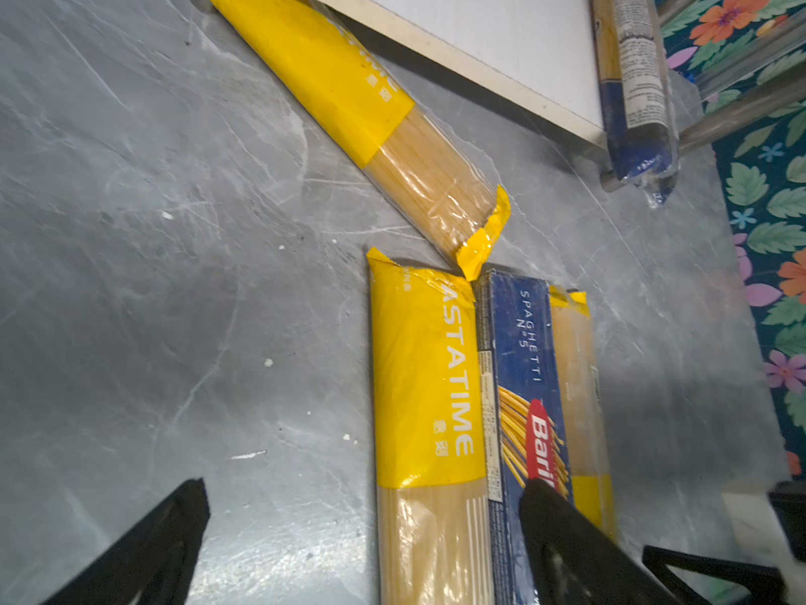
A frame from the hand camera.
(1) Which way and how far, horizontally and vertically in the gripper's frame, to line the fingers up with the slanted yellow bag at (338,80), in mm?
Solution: 17 millimetres to the left / 114 millimetres up.
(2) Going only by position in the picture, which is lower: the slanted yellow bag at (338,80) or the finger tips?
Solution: The finger tips.
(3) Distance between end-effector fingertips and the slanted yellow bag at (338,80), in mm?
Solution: 247 millimetres.
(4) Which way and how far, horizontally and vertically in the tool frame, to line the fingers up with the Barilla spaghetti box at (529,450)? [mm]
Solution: 118 millimetres to the right / 107 millimetres down.
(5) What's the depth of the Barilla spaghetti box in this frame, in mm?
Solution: 241 millimetres.
